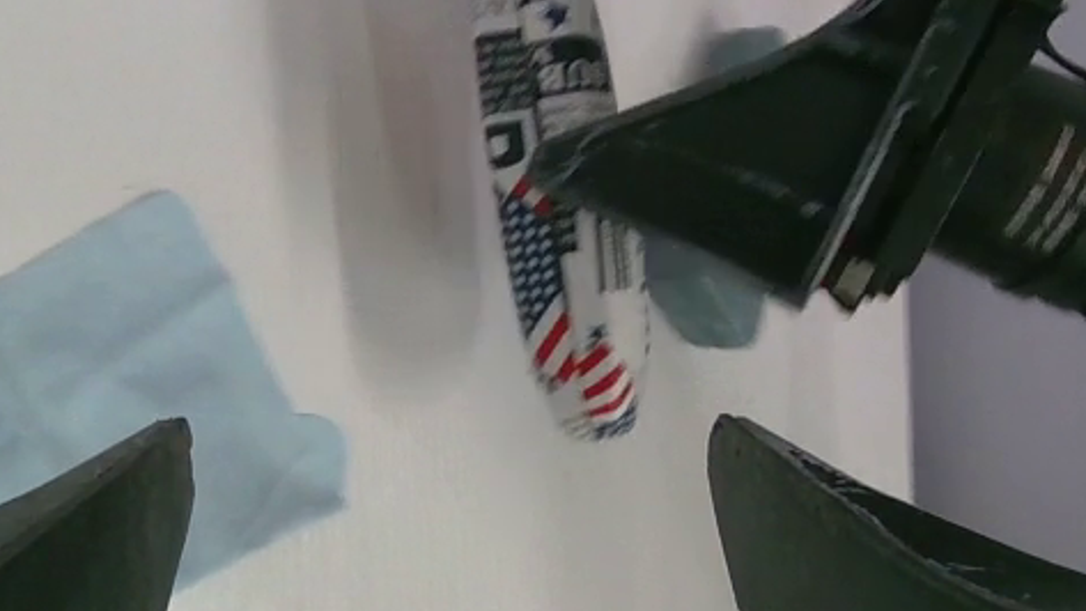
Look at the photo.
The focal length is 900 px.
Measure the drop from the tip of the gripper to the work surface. ~10.8cm
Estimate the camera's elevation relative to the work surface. ~20.8cm
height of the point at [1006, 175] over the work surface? ~16.6cm
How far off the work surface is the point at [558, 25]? ~6.8cm
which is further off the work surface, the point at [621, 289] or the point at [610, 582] The point at [621, 289]
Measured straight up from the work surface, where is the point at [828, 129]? ~13.4cm
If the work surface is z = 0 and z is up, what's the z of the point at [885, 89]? ~14.6cm
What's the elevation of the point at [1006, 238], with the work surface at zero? ~16.5cm
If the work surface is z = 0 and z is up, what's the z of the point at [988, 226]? ~16.2cm
